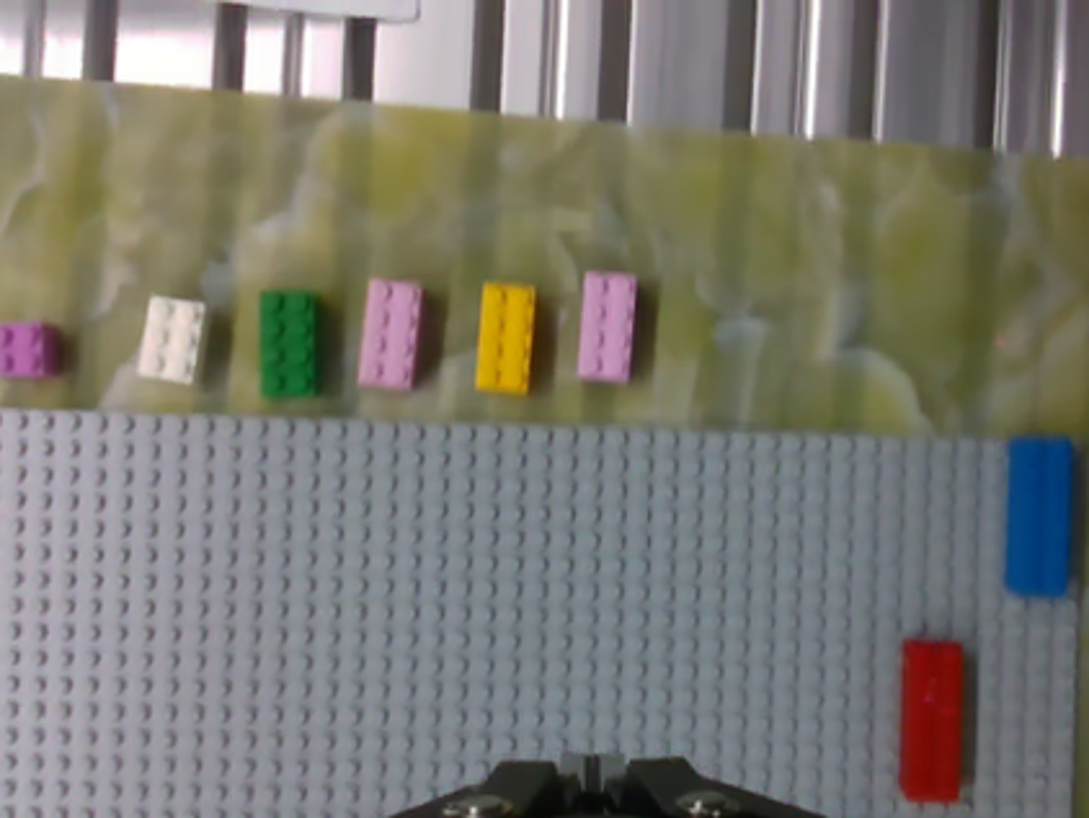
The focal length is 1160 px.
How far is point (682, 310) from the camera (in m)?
0.37
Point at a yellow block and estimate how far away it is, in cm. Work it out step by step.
Position in the image: (509, 298)
Opposite edges: (501, 390), (510, 285)
Size in the image = √((510 - 501)² + (390 - 285)²) = 105 px
Real size ≈ 3.2 cm
Depth = focal length · real size / size in the image = 1160 · 3.2 / 105 = 35.4 cm
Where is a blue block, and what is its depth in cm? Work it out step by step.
Position in the image: (1041, 455)
Opposite edges: (1037, 595), (1043, 438)
Size in the image = √((1043 - 1037)² + (595 - 438)²) = 157 px
Real size ≈ 4.8 cm
Depth = focal length · real size / size in the image = 1160 · 4.8 / 157 = 35.5 cm
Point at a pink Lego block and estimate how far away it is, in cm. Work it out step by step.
Position in the image: (612, 287)
Opposite edges: (604, 379), (610, 274)
Size in the image = √((610 - 604)² + (379 - 274)²) = 105 px
Real size ≈ 3.3 cm
Depth = focal length · real size / size in the image = 1160 · 3.3 / 105 = 36.5 cm
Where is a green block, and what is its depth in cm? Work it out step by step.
Position in the image: (285, 305)
Opposite edges: (289, 292), (289, 396)
Size in the image = 396 - 292 = 104 px
Real size ≈ 3.1 cm
Depth = focal length · real size / size in the image = 1160 · 3.1 / 104 = 34.6 cm
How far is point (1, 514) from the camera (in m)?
0.36
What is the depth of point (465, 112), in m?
0.37
